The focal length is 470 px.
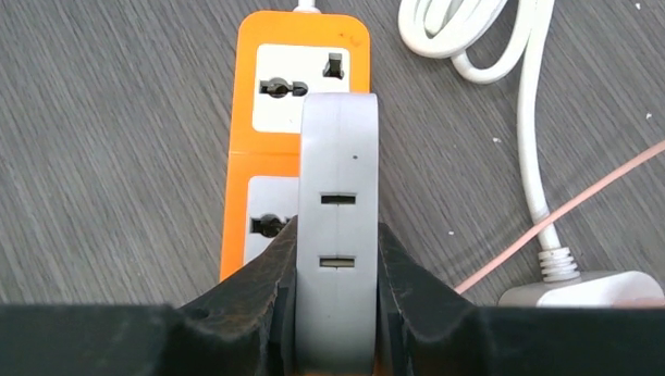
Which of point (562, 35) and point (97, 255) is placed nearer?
point (97, 255)

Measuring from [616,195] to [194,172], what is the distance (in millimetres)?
178

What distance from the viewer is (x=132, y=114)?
196mm

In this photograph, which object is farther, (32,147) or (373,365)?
(32,147)

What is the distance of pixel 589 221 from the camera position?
0.636 ft

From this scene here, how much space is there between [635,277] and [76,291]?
203mm

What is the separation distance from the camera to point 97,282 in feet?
0.598

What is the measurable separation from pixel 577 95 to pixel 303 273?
16.6 cm

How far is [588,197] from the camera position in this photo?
0.184 m

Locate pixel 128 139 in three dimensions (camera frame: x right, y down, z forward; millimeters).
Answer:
(-83, -20, 193)

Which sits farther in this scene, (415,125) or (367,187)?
(415,125)

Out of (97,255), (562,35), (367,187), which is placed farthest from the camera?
(562,35)

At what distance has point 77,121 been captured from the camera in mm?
194

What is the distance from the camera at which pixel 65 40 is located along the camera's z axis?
0.201 m

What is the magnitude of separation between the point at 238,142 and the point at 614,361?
5.64 inches

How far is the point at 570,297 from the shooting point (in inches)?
6.17

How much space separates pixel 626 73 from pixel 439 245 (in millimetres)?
120

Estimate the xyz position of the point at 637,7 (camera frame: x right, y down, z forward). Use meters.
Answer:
(0.145, -0.086, 0.216)

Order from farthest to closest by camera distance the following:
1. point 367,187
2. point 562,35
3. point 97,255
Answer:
point 562,35, point 97,255, point 367,187

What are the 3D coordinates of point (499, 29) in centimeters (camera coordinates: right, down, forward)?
(7.6, -7.2, 21.0)

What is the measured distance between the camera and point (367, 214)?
4.01 inches

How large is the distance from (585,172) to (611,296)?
0.061 meters

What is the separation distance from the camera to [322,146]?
10.3 centimetres
